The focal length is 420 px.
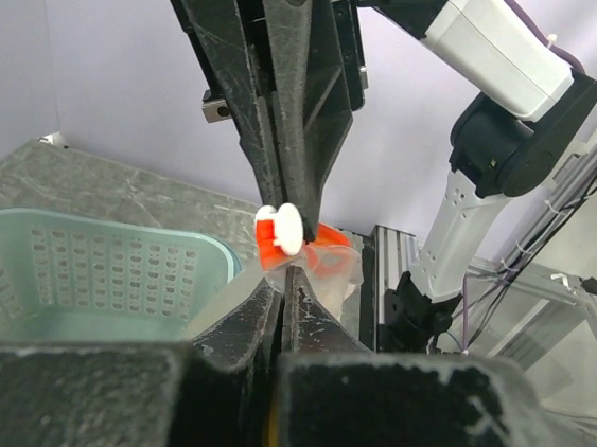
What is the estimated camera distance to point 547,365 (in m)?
0.93

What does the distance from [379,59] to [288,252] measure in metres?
0.67

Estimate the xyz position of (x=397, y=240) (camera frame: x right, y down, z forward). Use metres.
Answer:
(0.214, 0.038, 0.897)

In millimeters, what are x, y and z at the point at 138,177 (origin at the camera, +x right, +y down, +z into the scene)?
(-321, -93, 837)

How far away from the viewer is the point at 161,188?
0.83 m

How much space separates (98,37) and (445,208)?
2.230 feet

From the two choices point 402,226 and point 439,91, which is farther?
point 402,226

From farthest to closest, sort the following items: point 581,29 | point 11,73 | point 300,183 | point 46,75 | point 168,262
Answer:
1. point 46,75
2. point 11,73
3. point 581,29
4. point 168,262
5. point 300,183

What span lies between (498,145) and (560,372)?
29.21 inches

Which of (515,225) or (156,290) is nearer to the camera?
(156,290)

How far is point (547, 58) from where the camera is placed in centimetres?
33.6

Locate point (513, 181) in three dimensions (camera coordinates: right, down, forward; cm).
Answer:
(21.4, -4.2, 40.7)

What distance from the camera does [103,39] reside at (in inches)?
29.81

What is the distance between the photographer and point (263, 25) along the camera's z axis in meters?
0.14

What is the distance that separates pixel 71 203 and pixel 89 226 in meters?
0.29

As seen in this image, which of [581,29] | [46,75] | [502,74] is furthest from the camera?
[46,75]

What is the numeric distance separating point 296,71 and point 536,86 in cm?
30.5

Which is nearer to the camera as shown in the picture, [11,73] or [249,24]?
[249,24]

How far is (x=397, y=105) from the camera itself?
75.0 centimetres

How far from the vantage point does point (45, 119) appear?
2.761 ft

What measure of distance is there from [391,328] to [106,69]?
705mm

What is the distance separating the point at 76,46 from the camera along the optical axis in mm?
771

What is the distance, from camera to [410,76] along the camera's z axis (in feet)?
2.35
